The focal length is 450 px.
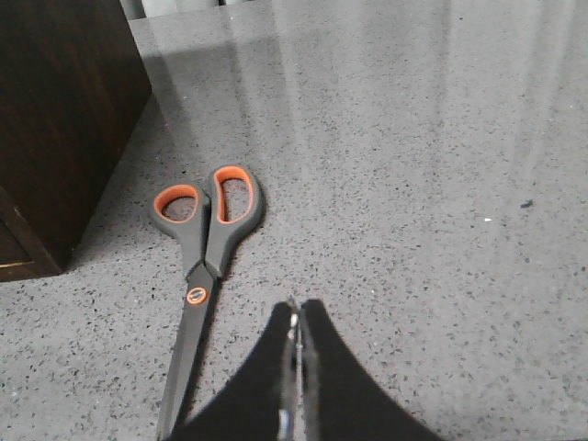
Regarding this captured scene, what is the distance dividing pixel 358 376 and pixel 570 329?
17.9cm

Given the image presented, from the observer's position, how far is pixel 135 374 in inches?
8.90

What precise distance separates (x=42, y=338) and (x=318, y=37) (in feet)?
1.399

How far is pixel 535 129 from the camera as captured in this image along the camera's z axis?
1.095 ft

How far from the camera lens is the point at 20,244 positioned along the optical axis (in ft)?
0.876

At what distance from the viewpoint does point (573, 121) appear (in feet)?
1.095

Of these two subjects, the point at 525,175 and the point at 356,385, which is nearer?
the point at 356,385

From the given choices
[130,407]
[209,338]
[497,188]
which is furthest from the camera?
[497,188]

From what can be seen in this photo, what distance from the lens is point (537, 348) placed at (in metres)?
0.207

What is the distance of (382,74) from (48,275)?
329 millimetres

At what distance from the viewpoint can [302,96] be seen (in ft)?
1.399

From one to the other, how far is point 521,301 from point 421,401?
7.5 cm

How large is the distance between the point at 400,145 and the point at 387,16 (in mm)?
279

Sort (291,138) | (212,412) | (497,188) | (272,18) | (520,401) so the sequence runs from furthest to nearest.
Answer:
(272,18)
(291,138)
(497,188)
(520,401)
(212,412)

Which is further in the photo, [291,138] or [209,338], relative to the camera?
[291,138]

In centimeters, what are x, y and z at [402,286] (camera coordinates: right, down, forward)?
(5.7, 4.1, 24.3)

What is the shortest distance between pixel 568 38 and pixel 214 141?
35.4cm

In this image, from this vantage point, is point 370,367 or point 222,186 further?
point 222,186

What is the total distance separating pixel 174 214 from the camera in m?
0.318

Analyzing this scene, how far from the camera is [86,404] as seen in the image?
0.217 m

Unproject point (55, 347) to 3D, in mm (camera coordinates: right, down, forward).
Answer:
(-131, 74, 245)

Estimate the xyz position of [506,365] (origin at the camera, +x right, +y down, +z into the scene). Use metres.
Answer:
(0.093, 0.069, 0.203)

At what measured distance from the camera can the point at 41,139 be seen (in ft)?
0.908
